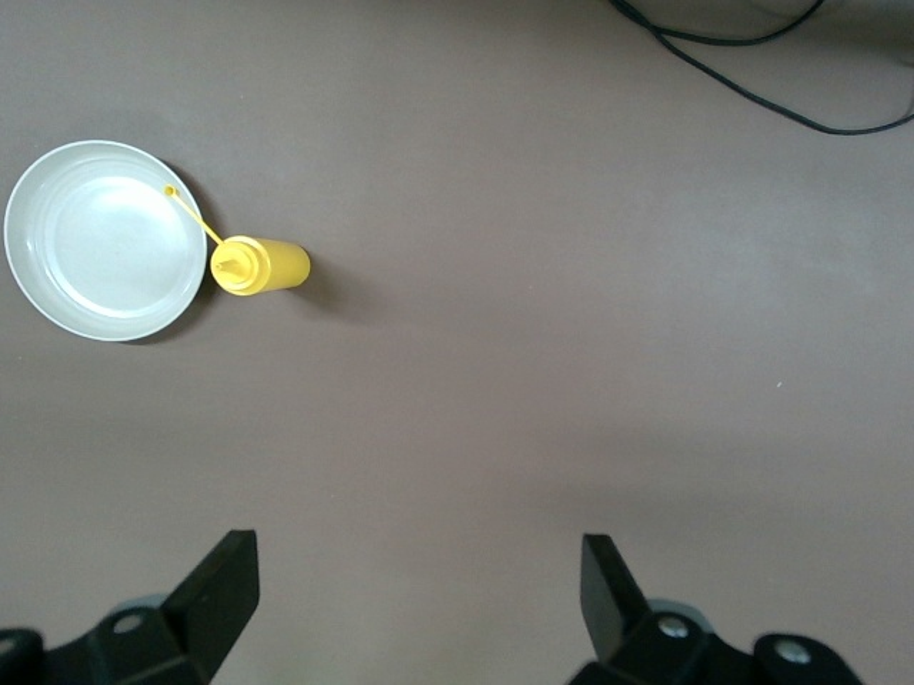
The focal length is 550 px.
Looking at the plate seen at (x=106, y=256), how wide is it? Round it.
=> 8 inches
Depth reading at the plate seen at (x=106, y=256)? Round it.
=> 22 inches
